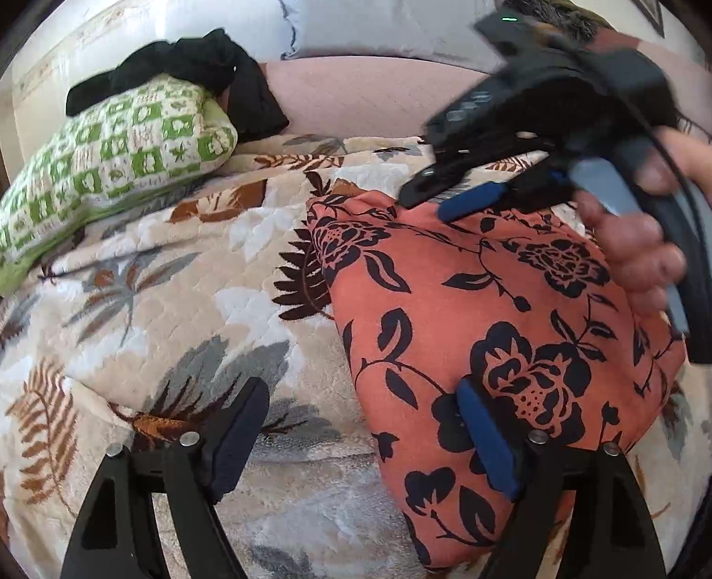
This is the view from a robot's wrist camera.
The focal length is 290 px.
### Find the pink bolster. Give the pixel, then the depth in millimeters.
(352,95), 437mm

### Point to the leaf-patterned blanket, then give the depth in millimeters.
(175,301), 208mm

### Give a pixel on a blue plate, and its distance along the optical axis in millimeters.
I can't tell, because I don't see any blue plate.

